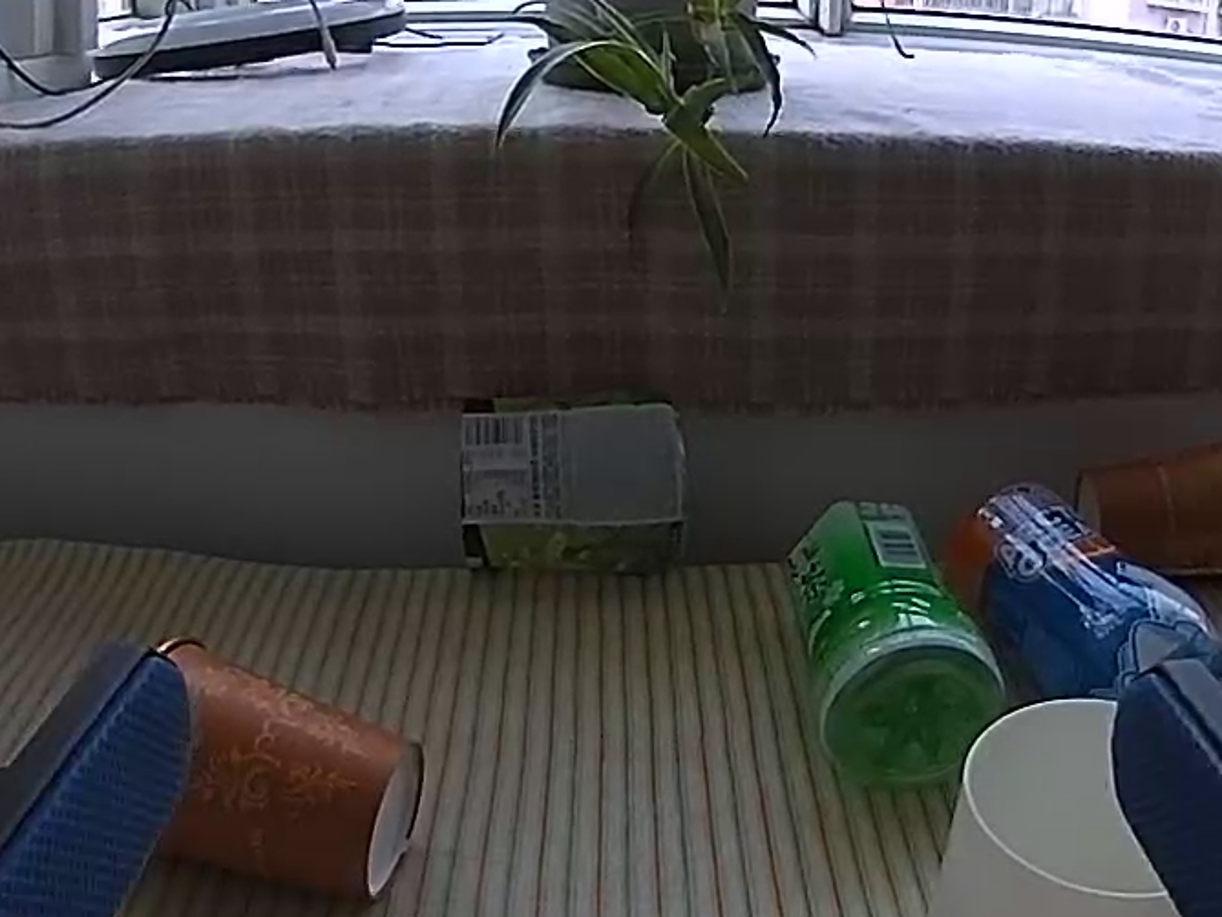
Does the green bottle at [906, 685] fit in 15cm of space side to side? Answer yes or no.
Yes
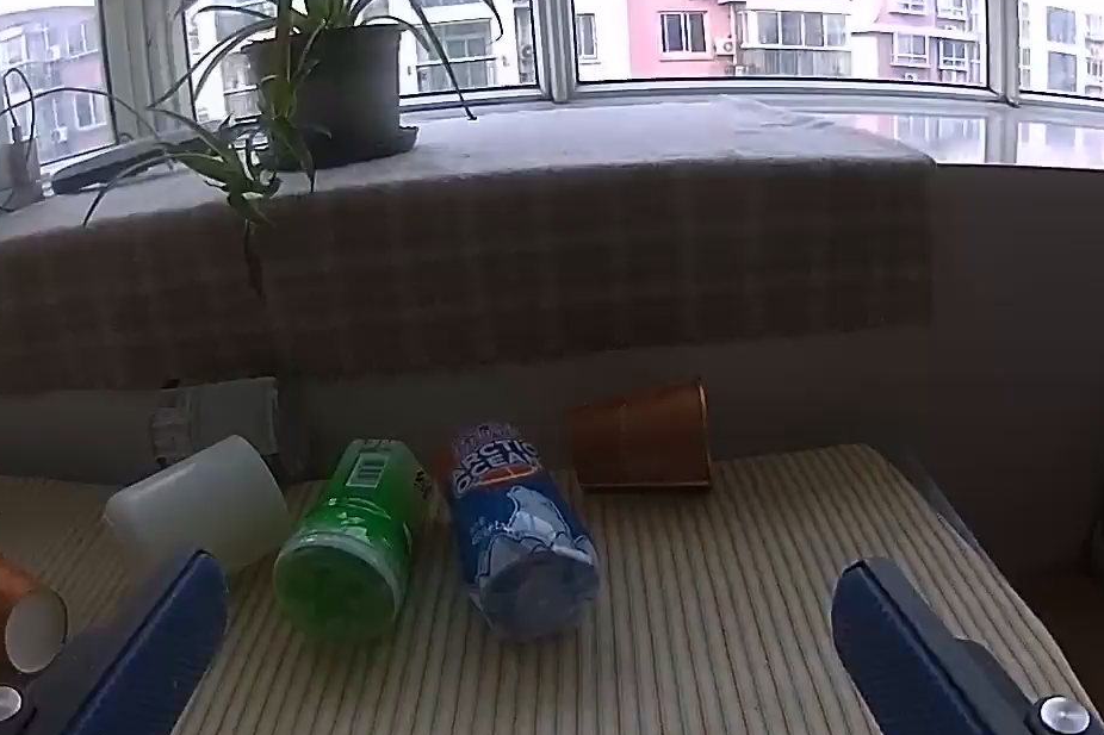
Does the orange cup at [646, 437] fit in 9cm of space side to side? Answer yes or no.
Yes
